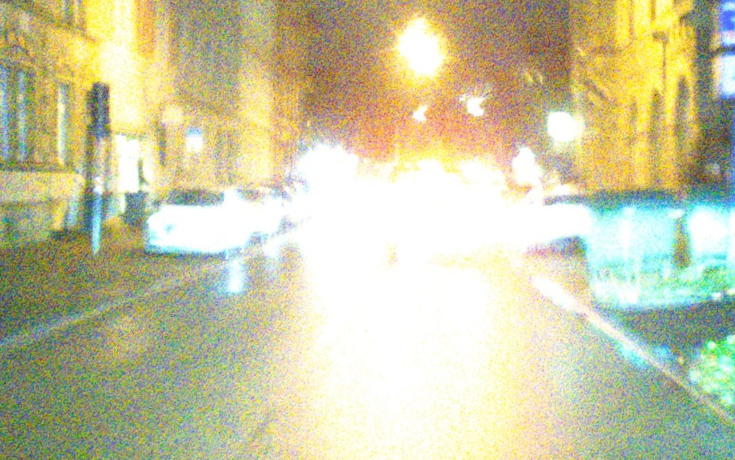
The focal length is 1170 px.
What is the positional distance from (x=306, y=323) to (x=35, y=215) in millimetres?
15194

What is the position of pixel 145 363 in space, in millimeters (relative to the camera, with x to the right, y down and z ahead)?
(-1904, 1092, 10355)

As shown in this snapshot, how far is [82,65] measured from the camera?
30.8m

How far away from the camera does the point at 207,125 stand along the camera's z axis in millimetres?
40903

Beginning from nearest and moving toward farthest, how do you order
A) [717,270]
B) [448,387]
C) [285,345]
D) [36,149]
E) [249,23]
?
[448,387] < [285,345] < [717,270] < [36,149] < [249,23]

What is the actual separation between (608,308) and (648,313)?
616 mm

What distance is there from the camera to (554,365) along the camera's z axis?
10.3 metres

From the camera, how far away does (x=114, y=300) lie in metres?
15.8

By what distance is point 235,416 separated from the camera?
26.6 feet

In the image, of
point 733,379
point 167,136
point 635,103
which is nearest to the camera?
point 733,379

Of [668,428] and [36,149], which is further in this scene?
[36,149]

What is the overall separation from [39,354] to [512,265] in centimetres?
1641

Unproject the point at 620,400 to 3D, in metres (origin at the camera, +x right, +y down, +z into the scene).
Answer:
(1.84, 1.18, 8.44)

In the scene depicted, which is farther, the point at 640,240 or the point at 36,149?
the point at 36,149

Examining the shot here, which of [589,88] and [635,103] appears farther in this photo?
[589,88]

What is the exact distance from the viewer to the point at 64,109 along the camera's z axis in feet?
98.6

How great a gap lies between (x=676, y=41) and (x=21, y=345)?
64.6 feet

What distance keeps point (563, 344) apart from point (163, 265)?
1392 centimetres

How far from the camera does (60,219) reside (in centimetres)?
2876

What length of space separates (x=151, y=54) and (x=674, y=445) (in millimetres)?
32527

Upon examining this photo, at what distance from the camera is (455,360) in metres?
10.4

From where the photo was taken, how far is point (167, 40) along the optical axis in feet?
132

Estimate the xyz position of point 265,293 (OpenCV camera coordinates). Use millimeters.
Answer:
(-1480, 876, 17354)
